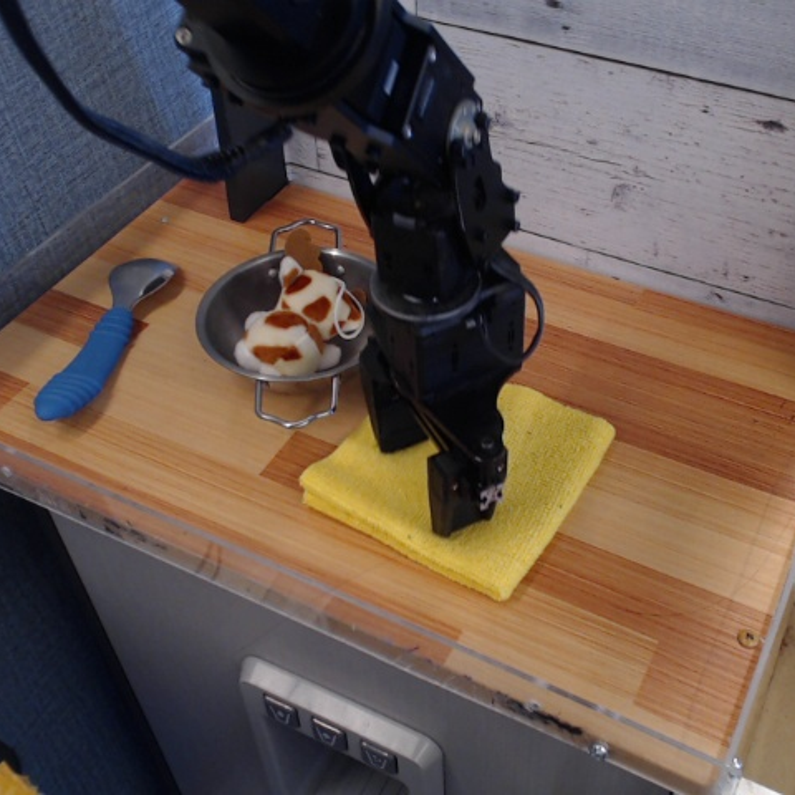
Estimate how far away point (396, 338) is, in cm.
37.8
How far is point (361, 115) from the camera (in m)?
0.273
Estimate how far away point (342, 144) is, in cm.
32.3
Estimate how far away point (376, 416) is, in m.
0.434
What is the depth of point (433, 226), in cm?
32.9
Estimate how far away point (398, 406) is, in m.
0.436
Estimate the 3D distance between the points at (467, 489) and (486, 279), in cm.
8.1
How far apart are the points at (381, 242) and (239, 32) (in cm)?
11.9
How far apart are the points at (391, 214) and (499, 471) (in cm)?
11.1
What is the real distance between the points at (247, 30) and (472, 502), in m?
0.225
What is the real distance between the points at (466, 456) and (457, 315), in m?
0.053
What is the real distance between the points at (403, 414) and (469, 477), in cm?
7.3
